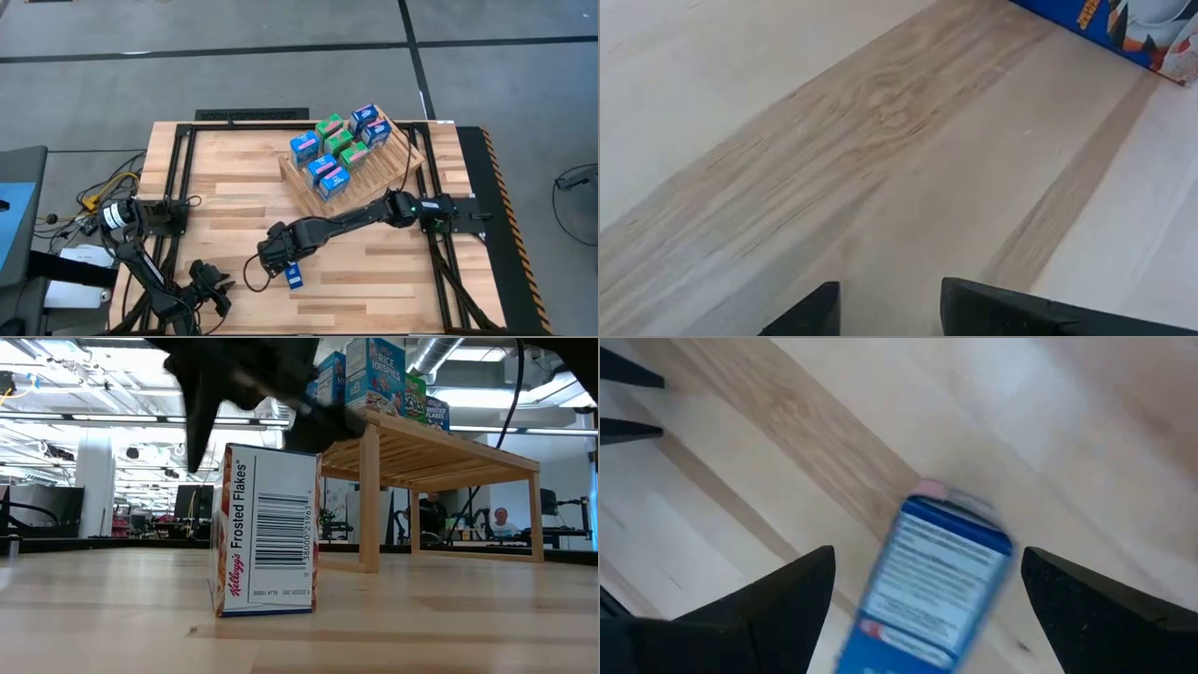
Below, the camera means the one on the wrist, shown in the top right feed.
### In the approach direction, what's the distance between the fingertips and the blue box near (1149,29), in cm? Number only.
9.5

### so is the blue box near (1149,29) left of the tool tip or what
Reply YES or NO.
NO

